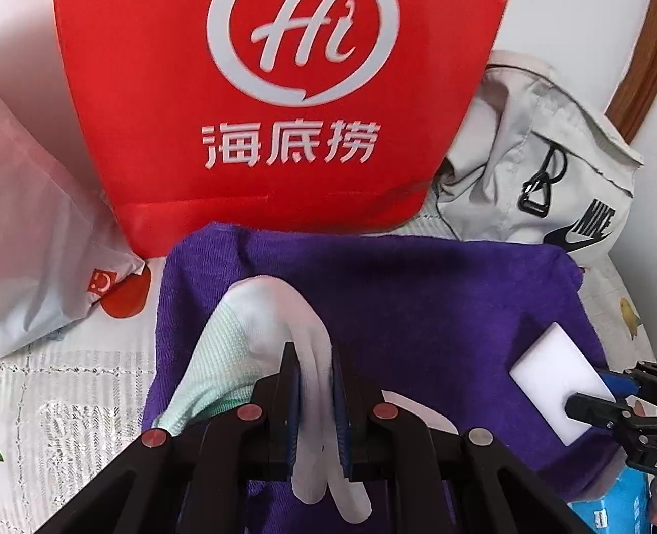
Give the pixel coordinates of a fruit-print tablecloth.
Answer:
(17,401)

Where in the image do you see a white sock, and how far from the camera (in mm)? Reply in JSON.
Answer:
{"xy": [269, 320], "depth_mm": 118}

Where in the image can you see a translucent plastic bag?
(1, 225)

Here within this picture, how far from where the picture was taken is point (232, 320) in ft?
0.387

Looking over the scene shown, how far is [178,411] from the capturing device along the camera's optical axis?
95 mm

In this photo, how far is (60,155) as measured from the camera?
0.125 m

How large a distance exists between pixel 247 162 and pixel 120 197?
8.0 centimetres

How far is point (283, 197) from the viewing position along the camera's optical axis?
0.603 feet

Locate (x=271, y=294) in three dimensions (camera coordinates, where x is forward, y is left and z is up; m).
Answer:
(0.127, 0.024, -0.011)

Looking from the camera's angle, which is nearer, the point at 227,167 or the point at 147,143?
the point at 147,143

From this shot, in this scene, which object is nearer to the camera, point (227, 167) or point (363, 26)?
point (363, 26)

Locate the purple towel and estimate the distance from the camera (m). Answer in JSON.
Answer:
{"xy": [420, 296], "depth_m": 0.219}

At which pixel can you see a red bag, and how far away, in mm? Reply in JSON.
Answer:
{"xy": [289, 73], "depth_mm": 121}

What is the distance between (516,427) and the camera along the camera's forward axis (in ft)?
0.560

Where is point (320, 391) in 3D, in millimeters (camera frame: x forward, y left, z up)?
(110, 3, -47)

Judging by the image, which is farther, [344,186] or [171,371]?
[344,186]

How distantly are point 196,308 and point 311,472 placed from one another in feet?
0.347

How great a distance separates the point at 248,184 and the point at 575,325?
0.294 meters

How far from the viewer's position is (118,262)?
7.16 inches

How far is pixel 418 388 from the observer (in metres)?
0.179

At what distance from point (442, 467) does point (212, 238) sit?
0.147m

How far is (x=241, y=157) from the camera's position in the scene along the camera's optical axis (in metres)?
0.152
